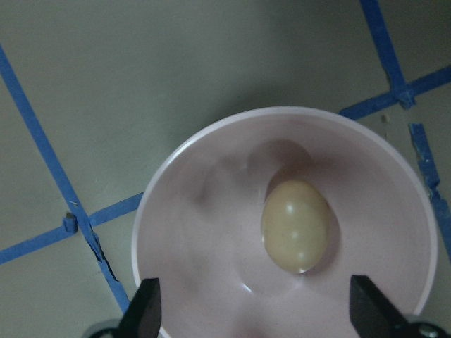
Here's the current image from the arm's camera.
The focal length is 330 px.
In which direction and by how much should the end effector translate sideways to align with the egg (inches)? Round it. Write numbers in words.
One inch right.
